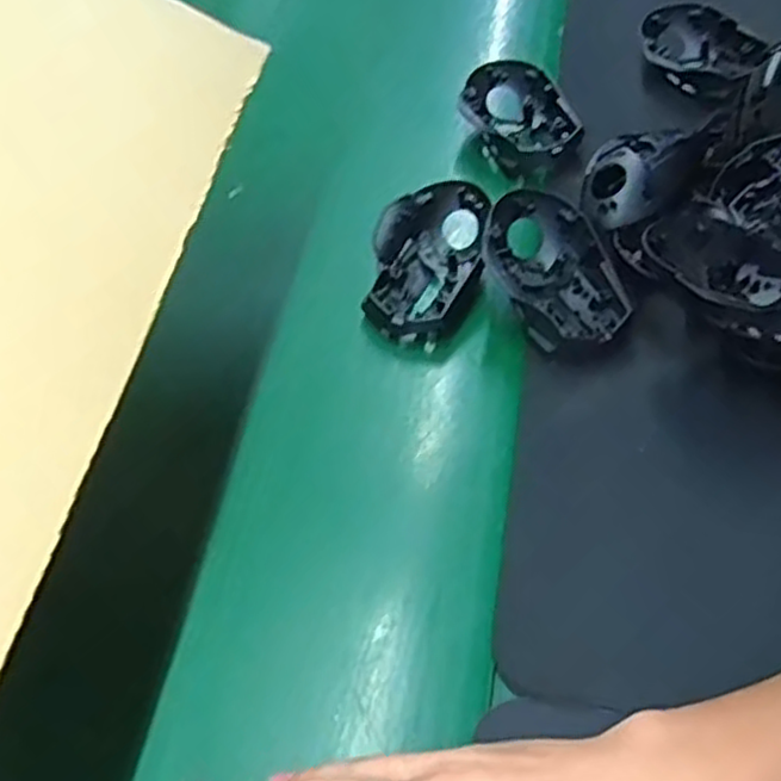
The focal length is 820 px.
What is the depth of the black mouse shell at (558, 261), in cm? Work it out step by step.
Endpoints: (507, 193), (600, 347)
Real size ≈ 11.3 cm
Size in the image = √((600 - 507)² + (347 - 193)²) = 180 px
Distance = focal length × real size / size in the image = 820 × 11.3 / 180 = 51.5 cm
